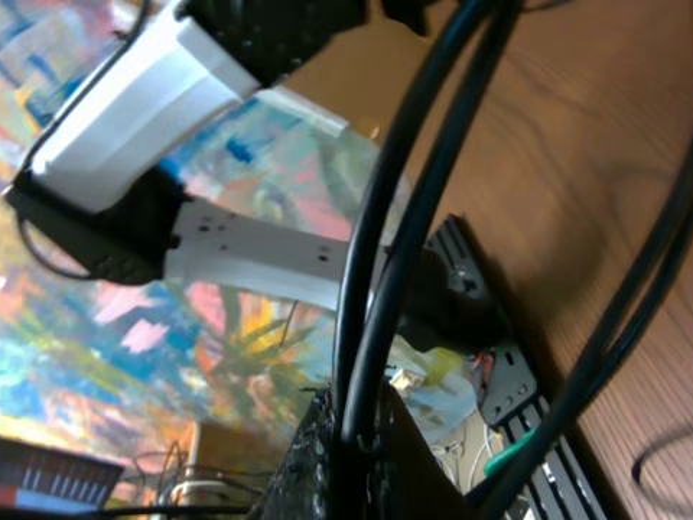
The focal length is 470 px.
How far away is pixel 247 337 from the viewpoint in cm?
130.0

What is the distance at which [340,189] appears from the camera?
104.0cm

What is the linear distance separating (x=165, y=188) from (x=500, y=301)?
36.8 cm

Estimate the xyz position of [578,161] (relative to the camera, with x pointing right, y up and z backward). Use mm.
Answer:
(253, 108, -512)

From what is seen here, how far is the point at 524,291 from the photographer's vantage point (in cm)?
51.4

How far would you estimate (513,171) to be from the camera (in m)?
0.601

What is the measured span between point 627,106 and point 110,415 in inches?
60.24

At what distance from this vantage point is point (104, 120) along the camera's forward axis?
261 millimetres

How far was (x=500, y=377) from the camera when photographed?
46.4 cm

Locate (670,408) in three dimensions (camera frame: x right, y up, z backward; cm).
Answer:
(24.1, -11.0, -34.9)

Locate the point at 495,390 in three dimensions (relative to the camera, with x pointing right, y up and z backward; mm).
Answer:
(147, -129, -462)

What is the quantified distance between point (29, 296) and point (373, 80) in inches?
37.92

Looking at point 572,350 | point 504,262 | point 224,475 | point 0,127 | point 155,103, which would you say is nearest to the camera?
point 155,103

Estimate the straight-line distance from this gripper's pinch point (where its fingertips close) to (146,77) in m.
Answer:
0.216

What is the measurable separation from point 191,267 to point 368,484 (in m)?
0.342

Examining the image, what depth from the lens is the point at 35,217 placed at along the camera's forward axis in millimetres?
308

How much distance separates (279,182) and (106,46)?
40.3cm

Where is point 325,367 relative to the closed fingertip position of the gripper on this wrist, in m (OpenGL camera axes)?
(-0.062, -0.289, -1.317)

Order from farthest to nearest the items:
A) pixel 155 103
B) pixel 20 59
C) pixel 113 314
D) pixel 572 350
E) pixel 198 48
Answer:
pixel 113 314
pixel 20 59
pixel 572 350
pixel 155 103
pixel 198 48

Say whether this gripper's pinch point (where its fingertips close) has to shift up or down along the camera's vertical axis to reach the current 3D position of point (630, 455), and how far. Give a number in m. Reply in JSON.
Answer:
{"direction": "down", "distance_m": 0.116}

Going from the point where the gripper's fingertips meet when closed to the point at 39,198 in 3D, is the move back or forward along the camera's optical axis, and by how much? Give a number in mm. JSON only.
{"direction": "forward", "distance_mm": 208}

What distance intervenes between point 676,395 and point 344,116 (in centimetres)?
73.5

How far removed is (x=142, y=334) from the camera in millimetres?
1245

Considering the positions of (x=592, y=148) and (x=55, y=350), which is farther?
(x=55, y=350)

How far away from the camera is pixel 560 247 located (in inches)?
19.38

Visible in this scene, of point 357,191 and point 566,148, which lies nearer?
point 566,148

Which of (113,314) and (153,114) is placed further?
(113,314)
